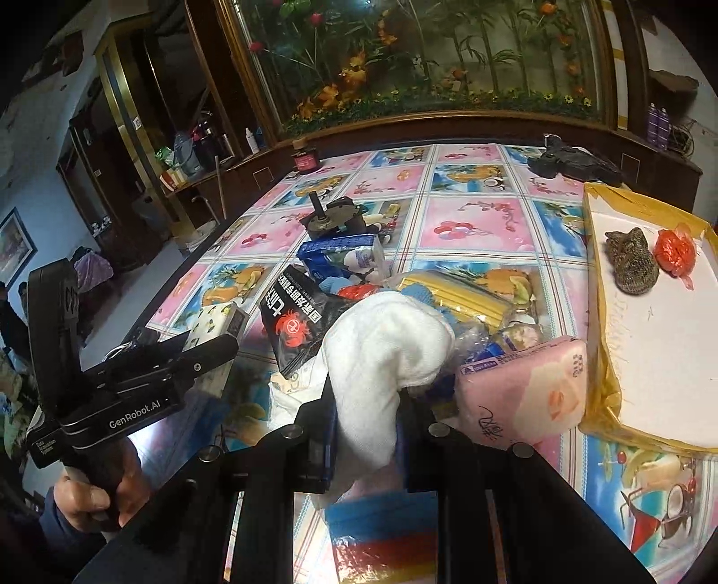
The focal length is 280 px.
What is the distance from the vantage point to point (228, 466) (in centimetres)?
6.5

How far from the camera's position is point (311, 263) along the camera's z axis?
0.242m

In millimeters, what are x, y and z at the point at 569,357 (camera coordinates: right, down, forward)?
(108, 25, 115)

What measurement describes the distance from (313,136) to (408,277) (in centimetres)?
134.1

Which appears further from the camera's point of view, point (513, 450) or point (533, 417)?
point (533, 417)

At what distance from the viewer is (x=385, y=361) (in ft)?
0.321

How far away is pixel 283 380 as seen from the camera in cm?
17.8

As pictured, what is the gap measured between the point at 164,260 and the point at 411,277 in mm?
3124

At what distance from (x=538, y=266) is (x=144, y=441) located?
43.5 cm

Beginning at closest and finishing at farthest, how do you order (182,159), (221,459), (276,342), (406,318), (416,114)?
(221,459)
(406,318)
(276,342)
(416,114)
(182,159)

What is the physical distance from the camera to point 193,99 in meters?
1.281

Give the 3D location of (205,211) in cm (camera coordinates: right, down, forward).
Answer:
(-107.3, -65.9, 157.4)

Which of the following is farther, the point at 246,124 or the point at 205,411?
the point at 246,124

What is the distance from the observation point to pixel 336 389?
99mm

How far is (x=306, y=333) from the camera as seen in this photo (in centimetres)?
18.8

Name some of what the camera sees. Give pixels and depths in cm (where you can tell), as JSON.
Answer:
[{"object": "yellow-rimmed box", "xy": [651, 324]}, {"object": "white cloth", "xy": [386, 351], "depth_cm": 9.9}]

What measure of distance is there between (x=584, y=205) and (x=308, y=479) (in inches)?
15.05

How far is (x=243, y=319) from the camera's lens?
0.210 metres
